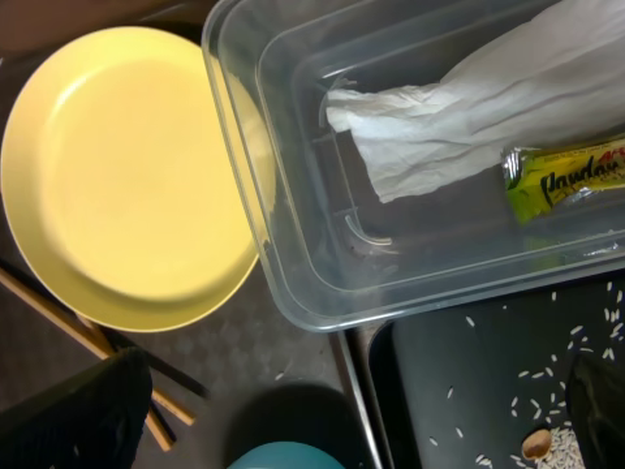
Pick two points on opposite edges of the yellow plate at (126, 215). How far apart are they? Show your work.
True span ≈ 18.5 cm
Opposite edges: (77, 39), (158, 330)
Span in the image = √((158 - 77)² + (330 - 39)²) = 302 px
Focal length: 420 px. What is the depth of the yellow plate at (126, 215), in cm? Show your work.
Depth = focal length · true span / span in the image = 420 · 18.5 / 302 = 25.7 cm
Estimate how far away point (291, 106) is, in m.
0.246
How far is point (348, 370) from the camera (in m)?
0.267
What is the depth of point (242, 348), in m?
0.278
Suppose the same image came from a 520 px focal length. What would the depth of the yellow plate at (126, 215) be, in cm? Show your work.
Depth = focal length · true span / span in the image = 520 · 18.5 / 302 = 31.9 cm
